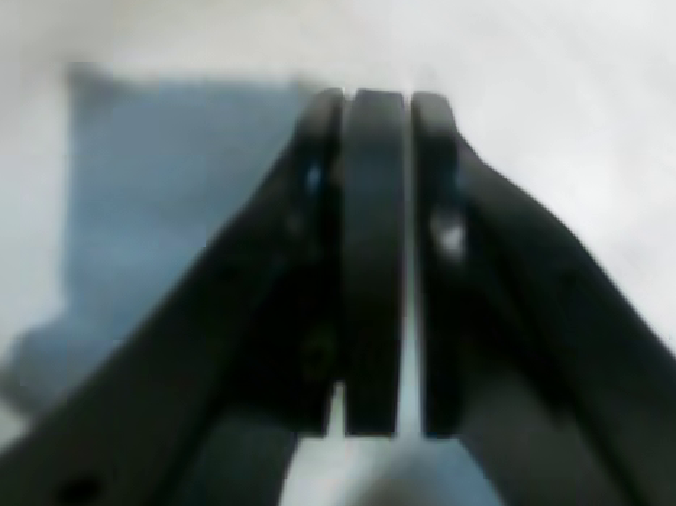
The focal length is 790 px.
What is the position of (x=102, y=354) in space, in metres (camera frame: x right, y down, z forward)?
(-0.039, 0.017, 0.137)

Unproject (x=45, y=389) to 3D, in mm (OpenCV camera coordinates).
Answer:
(-49, 23, 138)

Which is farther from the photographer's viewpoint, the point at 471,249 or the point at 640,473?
the point at 471,249

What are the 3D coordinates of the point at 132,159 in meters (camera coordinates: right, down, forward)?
(-0.032, -0.015, 0.128)

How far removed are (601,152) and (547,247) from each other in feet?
0.178

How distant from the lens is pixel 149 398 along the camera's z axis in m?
0.069

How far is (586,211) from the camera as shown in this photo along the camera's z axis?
13.5 cm

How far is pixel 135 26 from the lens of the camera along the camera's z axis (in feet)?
0.397

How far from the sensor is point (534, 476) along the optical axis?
7.8 cm

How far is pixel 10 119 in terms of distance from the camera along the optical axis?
0.409 ft

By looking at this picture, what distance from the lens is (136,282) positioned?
13.4 cm

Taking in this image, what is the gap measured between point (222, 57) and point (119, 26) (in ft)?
0.052

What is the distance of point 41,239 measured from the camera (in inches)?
5.16

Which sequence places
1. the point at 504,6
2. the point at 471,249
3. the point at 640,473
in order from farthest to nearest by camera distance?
1. the point at 504,6
2. the point at 471,249
3. the point at 640,473

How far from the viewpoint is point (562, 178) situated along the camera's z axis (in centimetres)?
13.3

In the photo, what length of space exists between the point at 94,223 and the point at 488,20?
7.1cm

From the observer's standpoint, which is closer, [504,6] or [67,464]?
[67,464]

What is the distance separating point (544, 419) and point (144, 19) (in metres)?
0.085

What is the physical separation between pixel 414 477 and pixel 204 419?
0.093m

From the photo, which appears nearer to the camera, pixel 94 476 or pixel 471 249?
pixel 94 476

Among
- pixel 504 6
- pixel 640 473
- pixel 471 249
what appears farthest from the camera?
pixel 504 6

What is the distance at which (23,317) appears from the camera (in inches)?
5.31
